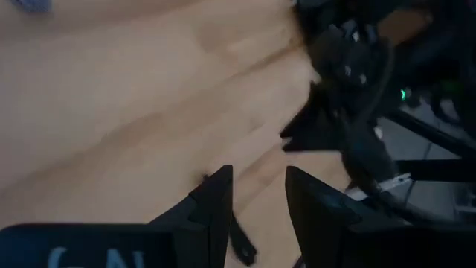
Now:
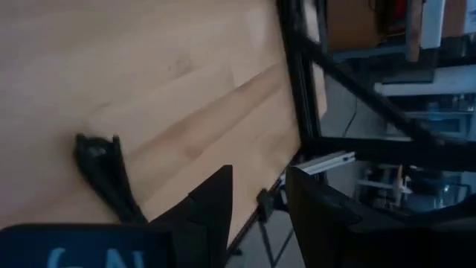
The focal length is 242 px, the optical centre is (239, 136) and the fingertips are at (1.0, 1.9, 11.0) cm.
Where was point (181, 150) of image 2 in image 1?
[260, 180]
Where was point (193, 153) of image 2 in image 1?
[267, 183]
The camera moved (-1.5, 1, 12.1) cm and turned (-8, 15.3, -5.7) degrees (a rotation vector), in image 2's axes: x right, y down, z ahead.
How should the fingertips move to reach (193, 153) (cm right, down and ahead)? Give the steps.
In image 1: (267, 183)
Lens distortion: small
Corrected for the turn = (267, 183) rotated by (8, -15.3, 5.7) degrees = (199, 148)
Disparity in x = 199 - 193 = 6 px, too small to triangulate
Depth ~ 28.9 cm
Right of the camera = (x - centre x) * depth / focal length = (193 - 239) * 28.9 / 242 = -5.5 cm
Down from the camera = (y - centre y) * depth / focal length = (153 - 136) * 28.9 / 242 = 2.0 cm
From the fingertips = (right, down, depth) - fingertips = (-5.5, 2.0, 28.9) - (1.0, 1.9, 11.0) = (-6.5, 0.1, 17.9) cm
If I closed now, would that point be between the fingertips? no
